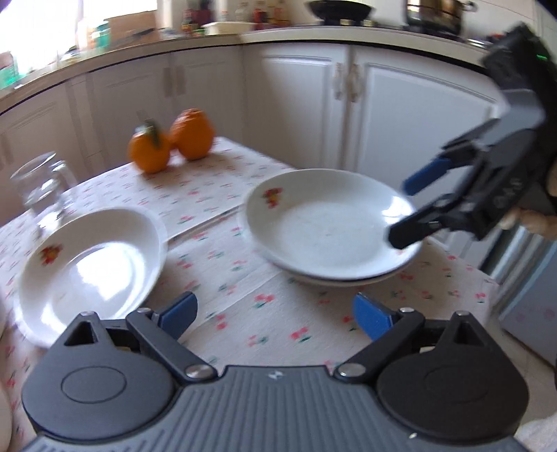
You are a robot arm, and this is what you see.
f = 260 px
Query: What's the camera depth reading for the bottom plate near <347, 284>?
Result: 0.18 meters
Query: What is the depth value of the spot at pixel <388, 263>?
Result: 0.21 meters
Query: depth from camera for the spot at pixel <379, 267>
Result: 0.22 meters
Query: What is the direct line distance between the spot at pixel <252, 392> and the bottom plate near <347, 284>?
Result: 0.14 meters
